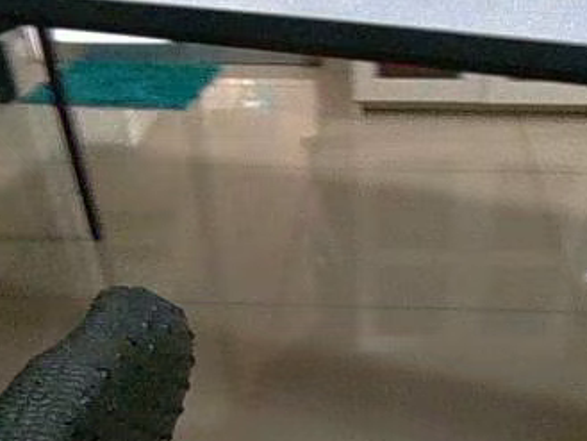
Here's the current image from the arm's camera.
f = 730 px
1. Who is nearer to the camera, pixel column 512, row 47 or pixel column 161, row 8? Answer in a sentence.
Of pixel column 512, row 47 and pixel column 161, row 8, the one in front from the camera's view is pixel column 512, row 47.
2. Compute the norm of the vector from pixel column 22, row 386 to pixel column 52, row 59. Answer in a sentence.
Measured point to point, pixel column 22, row 386 and pixel column 52, row 59 are 1.292 m apart.
3. If I'm looking through this camera, how far away is pixel column 22, row 386? Tell me briefly.
The depth of pixel column 22, row 386 is 0.075 m.
4. For pixel column 52, row 59 and pixel column 559, row 45, how much farther from the camera is the first? Answer in a sentence.
Taking pixel column 559, row 45 as the reference, pixel column 52, row 59 is farther away by 0.908 m.
